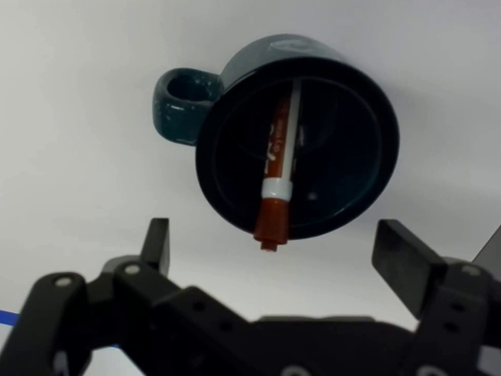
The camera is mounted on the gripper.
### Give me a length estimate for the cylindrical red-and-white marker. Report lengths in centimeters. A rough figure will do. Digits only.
9

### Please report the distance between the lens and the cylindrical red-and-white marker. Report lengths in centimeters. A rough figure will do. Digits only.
22

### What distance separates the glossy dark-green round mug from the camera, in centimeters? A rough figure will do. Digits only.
20

